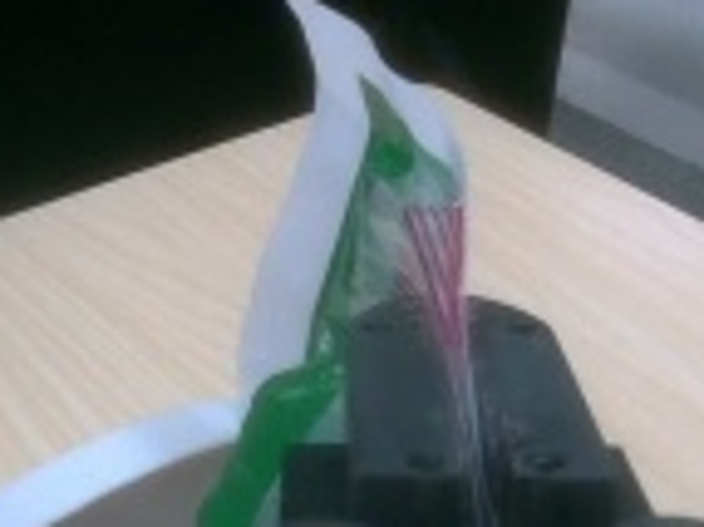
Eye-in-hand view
estimated depth of point <416, 416>: 9 cm
camera range to point <27, 288>: 49 cm
Distance (point <155, 12>, point <416, 416>): 104 cm
point <416, 7> distance from lens: 138 cm
point <32, 386> distance from lens: 43 cm
point <667, 347> vs point <499, 396> closest: point <499, 396>
point <155, 12> distance from viewpoint: 108 cm
